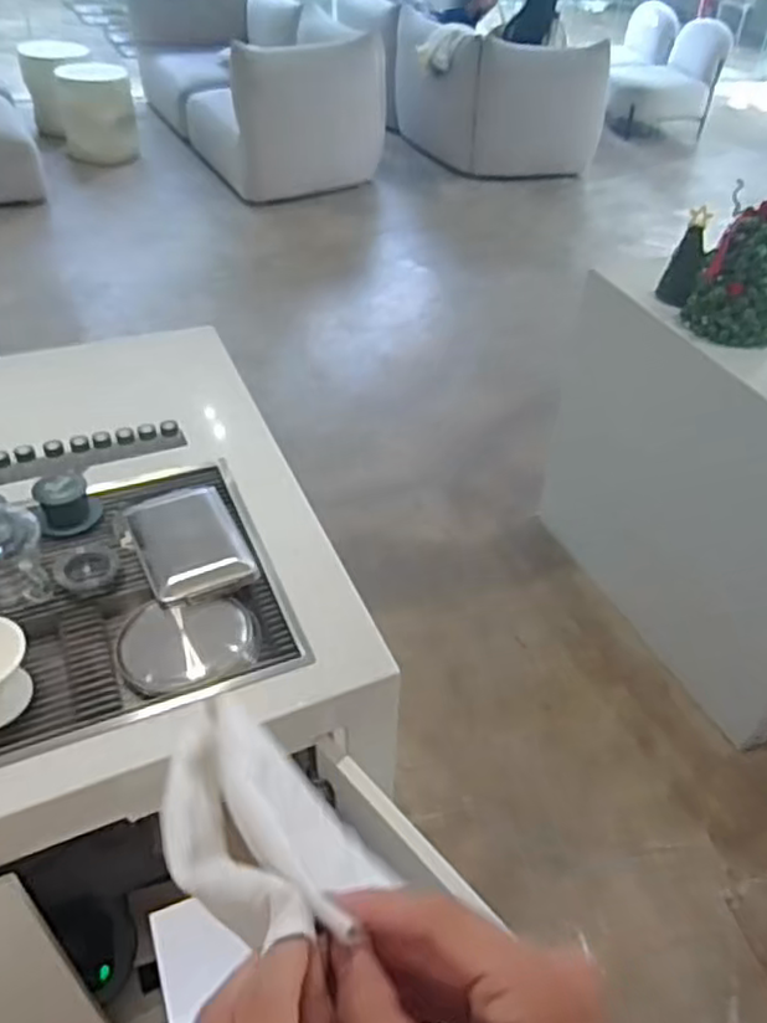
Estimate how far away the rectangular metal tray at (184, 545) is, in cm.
114.1
